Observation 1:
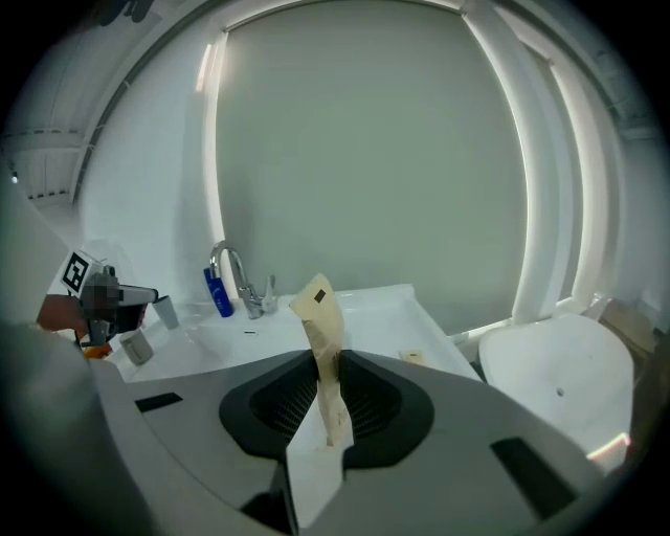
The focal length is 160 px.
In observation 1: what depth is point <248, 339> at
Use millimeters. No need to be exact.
425
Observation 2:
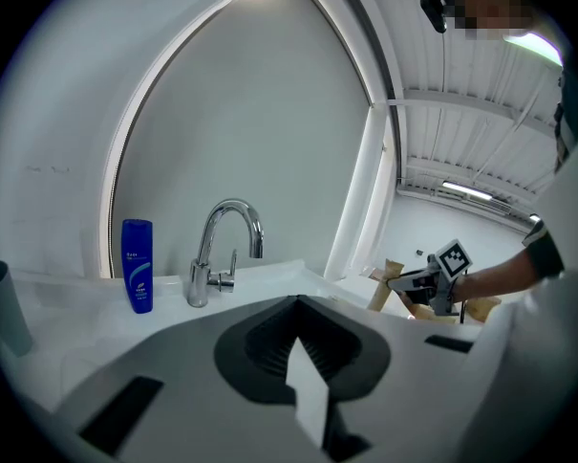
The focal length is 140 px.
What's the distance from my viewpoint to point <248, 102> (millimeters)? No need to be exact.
402
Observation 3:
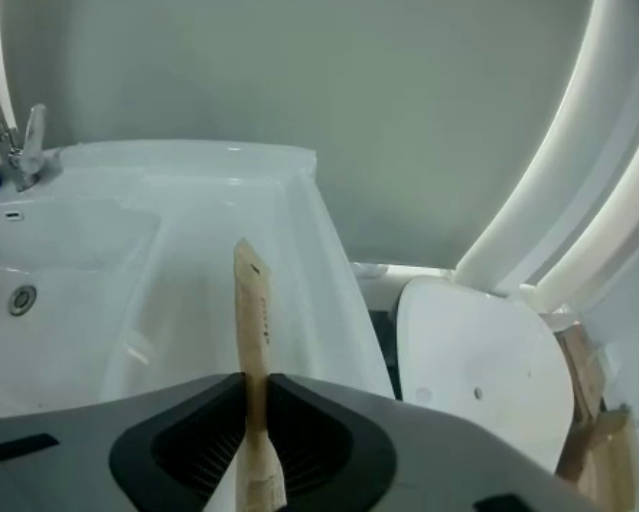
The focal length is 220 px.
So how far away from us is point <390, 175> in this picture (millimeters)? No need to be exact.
572
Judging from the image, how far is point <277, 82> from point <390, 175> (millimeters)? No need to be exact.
356
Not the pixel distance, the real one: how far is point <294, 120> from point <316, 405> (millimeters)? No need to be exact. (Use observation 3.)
491
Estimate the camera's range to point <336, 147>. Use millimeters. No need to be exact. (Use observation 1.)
488
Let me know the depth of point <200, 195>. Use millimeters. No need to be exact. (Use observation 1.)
498
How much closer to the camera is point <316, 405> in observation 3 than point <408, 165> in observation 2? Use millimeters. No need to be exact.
2143
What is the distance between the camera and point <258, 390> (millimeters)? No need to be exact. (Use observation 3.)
92
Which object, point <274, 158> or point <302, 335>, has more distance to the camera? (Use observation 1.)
point <274, 158>
